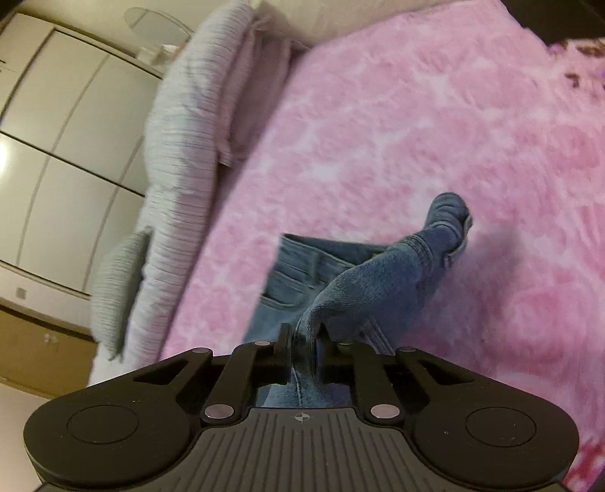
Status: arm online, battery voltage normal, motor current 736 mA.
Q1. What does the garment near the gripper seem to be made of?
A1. It seems to be made of denim.

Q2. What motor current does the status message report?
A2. 736 mA

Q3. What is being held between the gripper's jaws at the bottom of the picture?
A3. It is a blue garment that looks like a pair of jeans.

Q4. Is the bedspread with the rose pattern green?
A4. No, the bedspread is pink.

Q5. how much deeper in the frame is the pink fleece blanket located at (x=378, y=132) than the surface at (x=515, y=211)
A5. 170 millimetres

